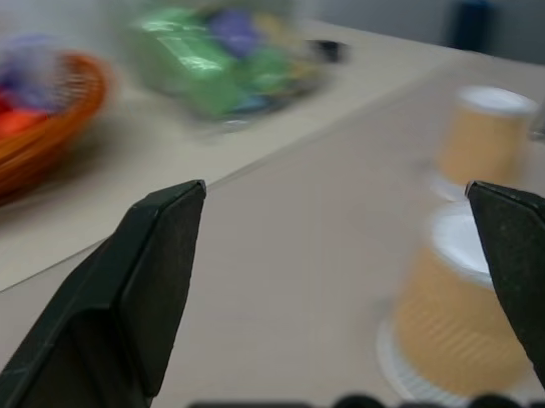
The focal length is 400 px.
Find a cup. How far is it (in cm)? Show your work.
Pixel: (485, 147)
Opposite edges: (448, 138), (524, 154)
Size in pixels = √((524 - 448)² + (154 - 138)²) = 78 px
Physical size ≈ 5.9 cm
Depth = focal length · physical size / size in pixels = 400 · 5.9 / 78 = 30.3 cm
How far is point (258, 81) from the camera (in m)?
0.438
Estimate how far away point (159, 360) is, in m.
0.072
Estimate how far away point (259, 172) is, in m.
0.350
